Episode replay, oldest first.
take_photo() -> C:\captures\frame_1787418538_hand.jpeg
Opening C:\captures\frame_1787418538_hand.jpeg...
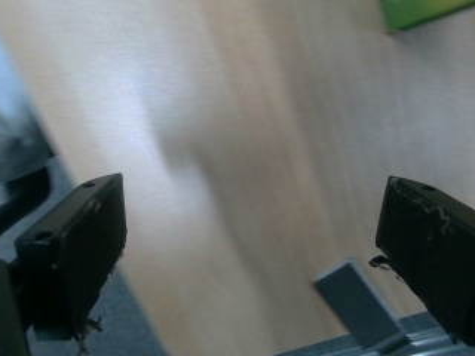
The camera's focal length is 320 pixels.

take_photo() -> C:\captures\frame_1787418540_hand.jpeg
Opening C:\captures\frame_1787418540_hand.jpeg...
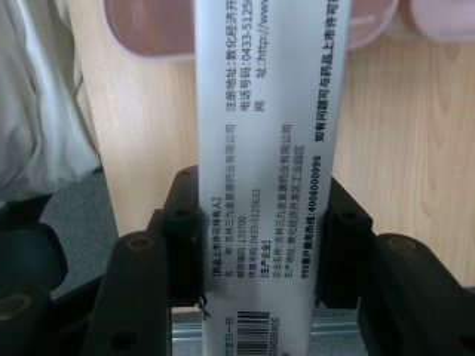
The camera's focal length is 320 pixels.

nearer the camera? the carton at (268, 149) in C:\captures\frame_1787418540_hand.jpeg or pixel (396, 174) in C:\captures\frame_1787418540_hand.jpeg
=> The carton at (268, 149) in C:\captures\frame_1787418540_hand.jpeg
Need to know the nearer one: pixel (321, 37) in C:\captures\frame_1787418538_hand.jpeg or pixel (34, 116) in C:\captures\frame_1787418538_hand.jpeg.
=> Pixel (321, 37) in C:\captures\frame_1787418538_hand.jpeg
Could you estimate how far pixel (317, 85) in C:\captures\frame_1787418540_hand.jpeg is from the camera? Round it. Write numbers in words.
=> Three inches
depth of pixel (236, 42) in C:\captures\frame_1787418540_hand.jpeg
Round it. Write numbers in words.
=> Three inches
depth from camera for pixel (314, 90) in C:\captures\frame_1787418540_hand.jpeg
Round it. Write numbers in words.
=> Three inches
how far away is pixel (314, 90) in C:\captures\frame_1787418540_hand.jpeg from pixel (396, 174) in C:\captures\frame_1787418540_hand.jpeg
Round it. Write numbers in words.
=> Thirteen inches
